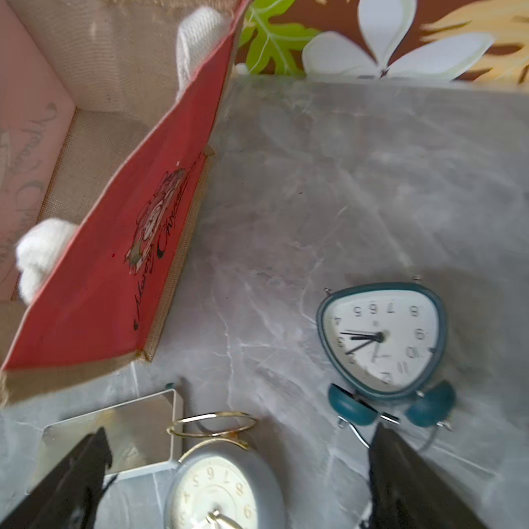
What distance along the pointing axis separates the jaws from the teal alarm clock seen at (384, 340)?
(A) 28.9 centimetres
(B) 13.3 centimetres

B

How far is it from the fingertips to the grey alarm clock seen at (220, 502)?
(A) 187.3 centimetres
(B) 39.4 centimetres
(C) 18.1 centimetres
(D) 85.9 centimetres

C

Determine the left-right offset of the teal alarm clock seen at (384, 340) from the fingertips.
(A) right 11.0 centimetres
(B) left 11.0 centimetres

A

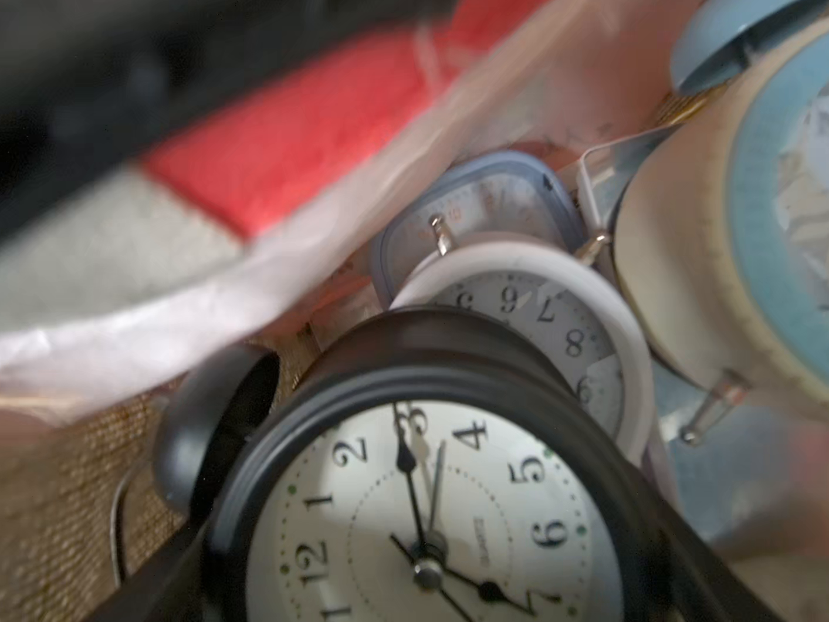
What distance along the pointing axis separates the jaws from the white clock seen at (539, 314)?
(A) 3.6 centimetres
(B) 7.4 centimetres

A

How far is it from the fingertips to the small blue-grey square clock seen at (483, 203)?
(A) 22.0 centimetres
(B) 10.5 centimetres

B

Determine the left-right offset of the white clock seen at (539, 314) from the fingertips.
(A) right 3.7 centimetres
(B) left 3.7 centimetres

A

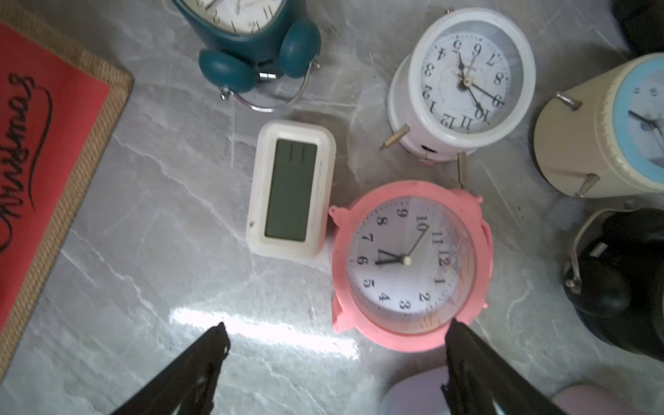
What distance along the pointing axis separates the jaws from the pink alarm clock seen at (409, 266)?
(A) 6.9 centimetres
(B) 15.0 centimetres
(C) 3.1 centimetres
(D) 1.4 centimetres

A

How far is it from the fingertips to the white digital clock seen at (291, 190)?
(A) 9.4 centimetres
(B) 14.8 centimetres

A

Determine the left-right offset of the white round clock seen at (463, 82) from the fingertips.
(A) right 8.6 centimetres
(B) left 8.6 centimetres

A

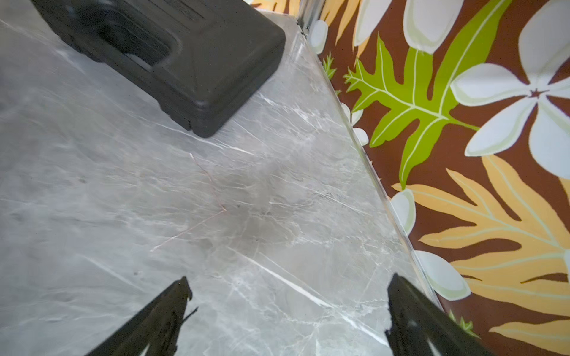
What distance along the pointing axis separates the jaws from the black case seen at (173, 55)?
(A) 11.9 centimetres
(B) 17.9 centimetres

B

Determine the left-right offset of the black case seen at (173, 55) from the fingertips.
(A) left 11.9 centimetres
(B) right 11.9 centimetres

A

